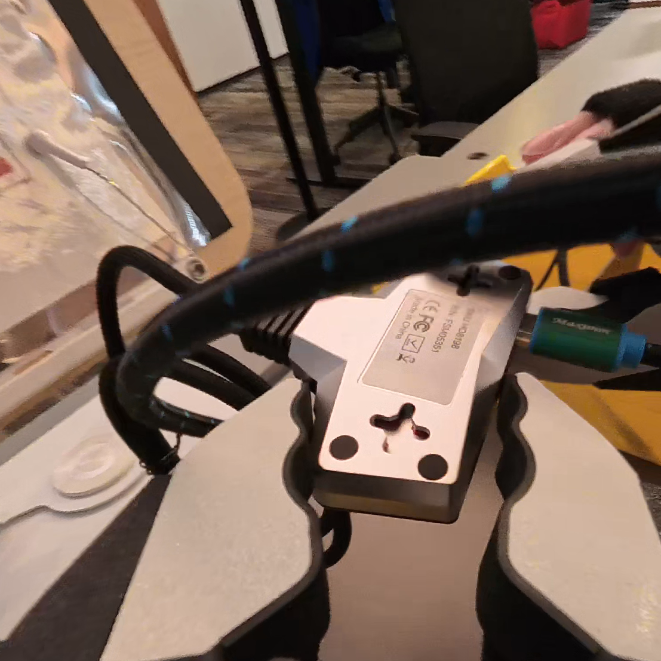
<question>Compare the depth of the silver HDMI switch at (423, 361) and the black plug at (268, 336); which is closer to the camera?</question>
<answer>the silver HDMI switch</answer>
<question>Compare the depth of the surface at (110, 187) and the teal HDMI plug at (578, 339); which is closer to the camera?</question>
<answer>the teal HDMI plug at (578, 339)</answer>
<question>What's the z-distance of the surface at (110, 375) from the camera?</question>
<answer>12 centimeters</answer>
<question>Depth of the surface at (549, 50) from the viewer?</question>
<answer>414 centimeters</answer>
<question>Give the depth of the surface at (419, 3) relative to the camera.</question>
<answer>128 centimeters</answer>
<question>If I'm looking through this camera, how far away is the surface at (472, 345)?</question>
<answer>13 centimeters</answer>
